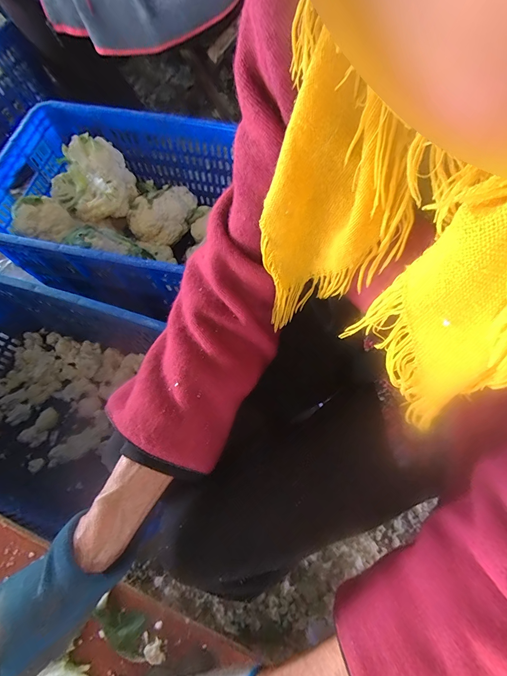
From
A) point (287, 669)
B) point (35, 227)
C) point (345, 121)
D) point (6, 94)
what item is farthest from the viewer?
point (6, 94)

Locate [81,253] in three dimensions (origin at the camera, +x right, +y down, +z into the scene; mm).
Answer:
(-292, -144, 539)

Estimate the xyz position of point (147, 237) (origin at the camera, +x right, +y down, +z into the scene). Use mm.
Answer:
(-254, -241, 759)

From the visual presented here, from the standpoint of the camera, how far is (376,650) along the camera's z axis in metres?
0.197

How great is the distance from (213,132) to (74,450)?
2.320 ft

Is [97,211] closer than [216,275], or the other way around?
[216,275]

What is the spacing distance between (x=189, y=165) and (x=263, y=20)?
0.634m

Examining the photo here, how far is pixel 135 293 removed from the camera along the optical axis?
0.668 meters

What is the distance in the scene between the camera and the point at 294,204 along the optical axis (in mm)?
205

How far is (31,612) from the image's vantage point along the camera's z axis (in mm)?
214

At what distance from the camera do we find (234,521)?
0.299 m

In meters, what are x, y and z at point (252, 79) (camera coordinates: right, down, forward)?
(-0.001, -0.166, 0.204)

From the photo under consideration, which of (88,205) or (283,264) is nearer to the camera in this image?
(283,264)

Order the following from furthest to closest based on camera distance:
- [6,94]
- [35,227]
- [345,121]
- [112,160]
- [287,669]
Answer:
1. [6,94]
2. [112,160]
3. [35,227]
4. [287,669]
5. [345,121]

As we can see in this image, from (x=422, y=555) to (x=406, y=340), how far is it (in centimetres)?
17.9

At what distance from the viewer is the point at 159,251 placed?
75.7 centimetres

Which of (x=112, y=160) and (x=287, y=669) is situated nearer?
(x=287, y=669)

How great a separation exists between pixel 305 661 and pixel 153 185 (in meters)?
0.871

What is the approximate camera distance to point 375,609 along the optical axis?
0.713ft

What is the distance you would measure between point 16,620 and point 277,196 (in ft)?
1.075

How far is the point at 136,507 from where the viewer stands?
25.2 centimetres

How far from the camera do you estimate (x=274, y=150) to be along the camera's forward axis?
212mm

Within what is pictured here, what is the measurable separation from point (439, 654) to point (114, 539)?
0.728ft
